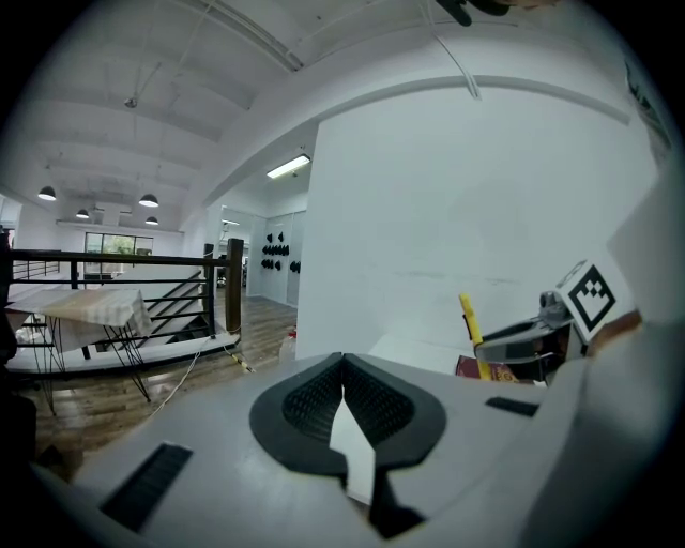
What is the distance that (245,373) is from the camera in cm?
128.6

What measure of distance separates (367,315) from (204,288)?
3.114 m

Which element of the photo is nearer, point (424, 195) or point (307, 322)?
point (424, 195)

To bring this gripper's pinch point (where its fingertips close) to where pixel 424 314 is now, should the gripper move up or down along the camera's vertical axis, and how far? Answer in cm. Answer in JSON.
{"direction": "down", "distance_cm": 11.8}

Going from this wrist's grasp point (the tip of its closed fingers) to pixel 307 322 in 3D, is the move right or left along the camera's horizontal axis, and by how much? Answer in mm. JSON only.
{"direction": "left", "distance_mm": 223}

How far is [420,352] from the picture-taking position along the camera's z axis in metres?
0.537

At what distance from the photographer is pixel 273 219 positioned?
440.5 centimetres

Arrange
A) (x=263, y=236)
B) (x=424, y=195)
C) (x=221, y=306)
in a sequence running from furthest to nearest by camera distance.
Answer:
(x=263, y=236), (x=221, y=306), (x=424, y=195)

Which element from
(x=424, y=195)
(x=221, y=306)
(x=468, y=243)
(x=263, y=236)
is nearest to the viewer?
(x=468, y=243)

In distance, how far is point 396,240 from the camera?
0.697m

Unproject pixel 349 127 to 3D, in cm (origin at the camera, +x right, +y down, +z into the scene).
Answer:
(4.2, -93.7, 82.8)

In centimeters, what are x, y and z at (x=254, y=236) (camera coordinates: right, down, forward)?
(-258.7, -110.4, 431.5)

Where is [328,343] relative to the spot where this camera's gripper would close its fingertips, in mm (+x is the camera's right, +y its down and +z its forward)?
(-92, 343, 767)

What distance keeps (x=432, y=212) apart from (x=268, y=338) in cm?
236.3

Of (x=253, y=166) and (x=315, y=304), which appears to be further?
(x=253, y=166)

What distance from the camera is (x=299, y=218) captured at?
3.845 m

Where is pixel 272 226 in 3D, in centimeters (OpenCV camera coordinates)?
(-206.2, -139.0, 441.6)

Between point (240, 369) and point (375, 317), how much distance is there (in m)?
1.503

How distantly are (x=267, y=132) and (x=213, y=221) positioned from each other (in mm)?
3283

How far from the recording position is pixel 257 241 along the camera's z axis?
4.413 meters

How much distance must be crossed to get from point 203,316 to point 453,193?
3522 mm

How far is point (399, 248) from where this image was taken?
0.691 m

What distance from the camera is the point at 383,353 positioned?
1.748ft

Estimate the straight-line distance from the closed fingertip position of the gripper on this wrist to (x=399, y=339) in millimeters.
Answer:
637

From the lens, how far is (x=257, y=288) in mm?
4556

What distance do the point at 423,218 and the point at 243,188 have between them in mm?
4845

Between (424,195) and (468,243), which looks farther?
(424,195)
